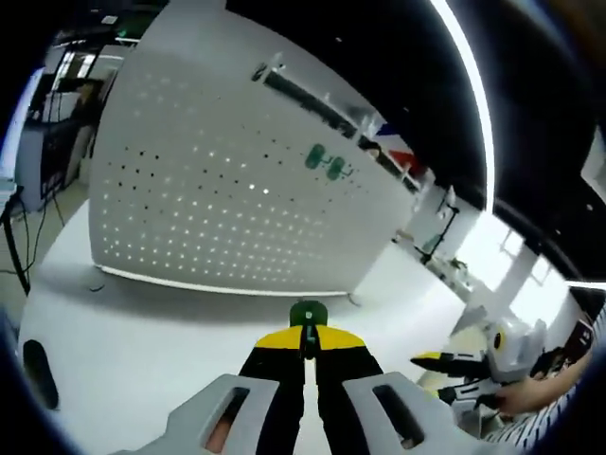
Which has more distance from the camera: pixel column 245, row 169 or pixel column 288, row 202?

Pixel column 288, row 202.

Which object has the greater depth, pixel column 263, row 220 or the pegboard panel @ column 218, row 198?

Pixel column 263, row 220.

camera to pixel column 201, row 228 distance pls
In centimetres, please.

29.6 centimetres.

